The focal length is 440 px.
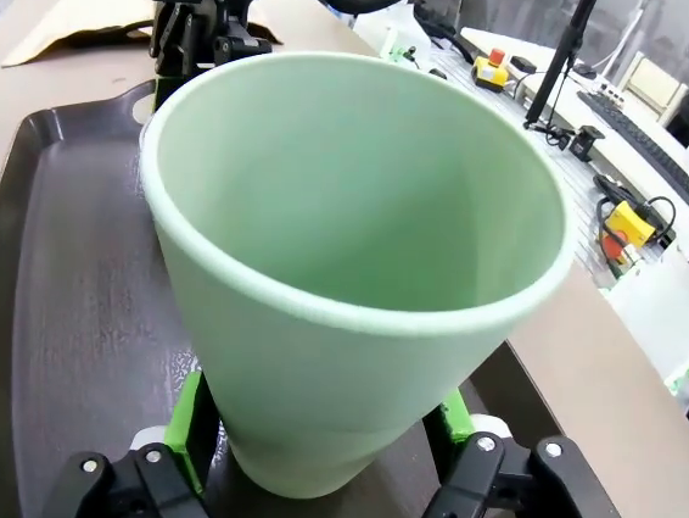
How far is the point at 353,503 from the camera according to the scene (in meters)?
0.187

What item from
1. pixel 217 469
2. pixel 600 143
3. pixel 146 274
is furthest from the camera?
pixel 600 143

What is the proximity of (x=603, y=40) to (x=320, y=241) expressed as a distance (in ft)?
11.378

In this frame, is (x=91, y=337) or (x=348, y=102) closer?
(x=348, y=102)

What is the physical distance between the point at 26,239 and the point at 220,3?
0.644 feet

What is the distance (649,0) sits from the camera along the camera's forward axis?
6.786ft

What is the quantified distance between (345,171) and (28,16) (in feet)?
2.449

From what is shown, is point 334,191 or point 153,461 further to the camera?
point 334,191

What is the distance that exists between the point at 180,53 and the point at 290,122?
0.233 meters

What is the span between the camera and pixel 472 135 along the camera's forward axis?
99 mm

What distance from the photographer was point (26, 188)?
263mm

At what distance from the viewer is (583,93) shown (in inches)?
39.11

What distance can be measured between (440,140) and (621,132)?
1073 millimetres

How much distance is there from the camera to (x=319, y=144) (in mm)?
114

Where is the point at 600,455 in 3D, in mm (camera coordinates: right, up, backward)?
(165, -127, -232)

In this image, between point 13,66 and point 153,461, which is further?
point 13,66

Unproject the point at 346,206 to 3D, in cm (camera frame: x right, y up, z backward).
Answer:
(0.1, 1.5, -12.5)

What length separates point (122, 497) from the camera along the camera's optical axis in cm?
8.5

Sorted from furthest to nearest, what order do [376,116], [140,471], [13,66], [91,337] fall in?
[13,66]
[91,337]
[376,116]
[140,471]

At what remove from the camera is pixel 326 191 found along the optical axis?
123 mm

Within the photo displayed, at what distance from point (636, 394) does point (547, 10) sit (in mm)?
3902

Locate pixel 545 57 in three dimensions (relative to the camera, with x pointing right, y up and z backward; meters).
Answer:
(0.632, 0.633, -1.192)

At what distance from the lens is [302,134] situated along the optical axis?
11.1 cm
